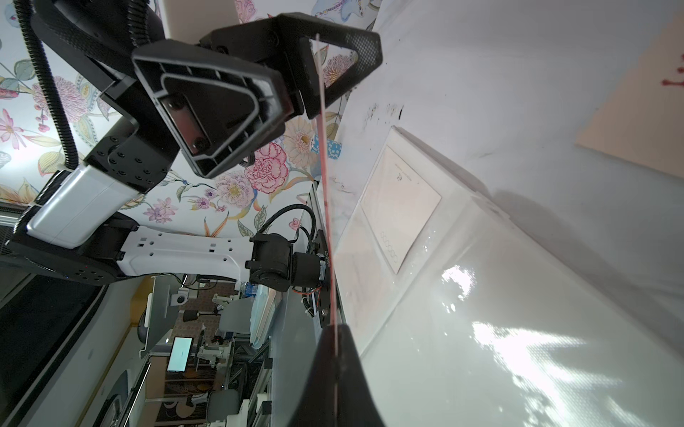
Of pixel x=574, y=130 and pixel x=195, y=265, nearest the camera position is pixel x=574, y=130.
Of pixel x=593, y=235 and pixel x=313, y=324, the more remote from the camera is pixel x=313, y=324.
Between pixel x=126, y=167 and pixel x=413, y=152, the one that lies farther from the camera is pixel x=413, y=152.
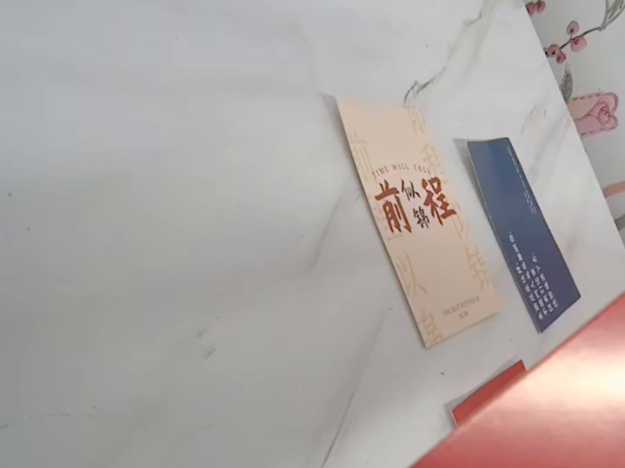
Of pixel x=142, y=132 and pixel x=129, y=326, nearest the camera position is pixel x=129, y=326.
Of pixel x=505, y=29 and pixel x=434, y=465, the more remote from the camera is pixel x=505, y=29.
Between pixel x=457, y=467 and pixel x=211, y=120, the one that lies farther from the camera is pixel x=211, y=120.
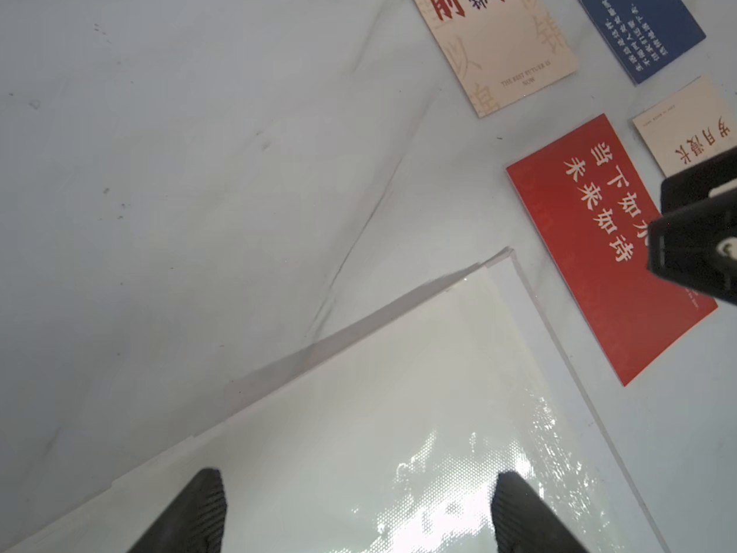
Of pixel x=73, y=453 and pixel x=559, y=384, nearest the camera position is pixel x=73, y=453.
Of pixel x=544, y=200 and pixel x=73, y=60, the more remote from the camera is pixel x=544, y=200.
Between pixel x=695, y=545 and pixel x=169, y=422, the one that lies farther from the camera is pixel x=695, y=545.
